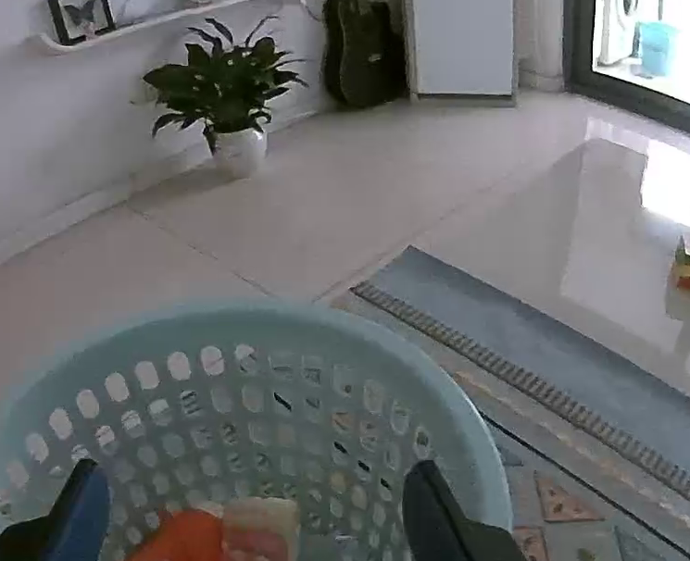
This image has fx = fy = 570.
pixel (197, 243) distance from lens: 5 ft
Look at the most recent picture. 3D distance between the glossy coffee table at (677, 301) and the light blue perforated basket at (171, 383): 2 ft
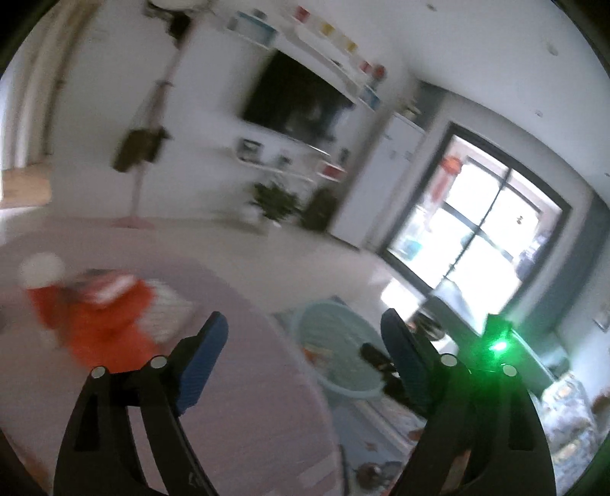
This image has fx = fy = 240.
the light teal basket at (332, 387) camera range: 1 ft
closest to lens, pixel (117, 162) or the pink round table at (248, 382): The pink round table at (248, 382)
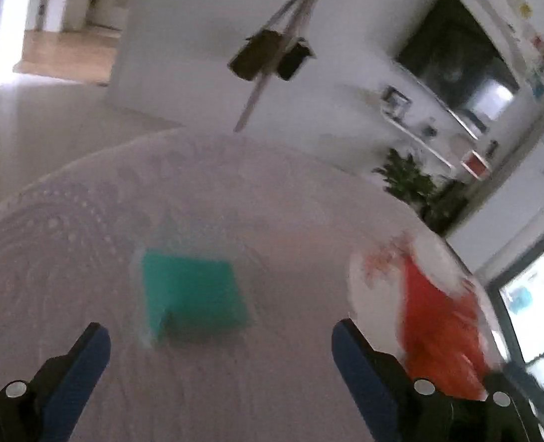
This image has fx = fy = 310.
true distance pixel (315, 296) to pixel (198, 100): 5 ft
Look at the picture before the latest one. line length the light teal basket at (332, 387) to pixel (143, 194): 6 ft
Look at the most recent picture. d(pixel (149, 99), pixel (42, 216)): 5 ft
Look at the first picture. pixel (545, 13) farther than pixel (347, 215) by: 2 ft
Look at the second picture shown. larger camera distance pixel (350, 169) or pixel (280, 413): Pixel (350, 169)
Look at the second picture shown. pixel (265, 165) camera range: 6 ft
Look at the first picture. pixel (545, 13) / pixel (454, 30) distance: 2 ft
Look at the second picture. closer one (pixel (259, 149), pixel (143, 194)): Pixel (143, 194)
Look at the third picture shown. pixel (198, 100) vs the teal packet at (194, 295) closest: The teal packet at (194, 295)
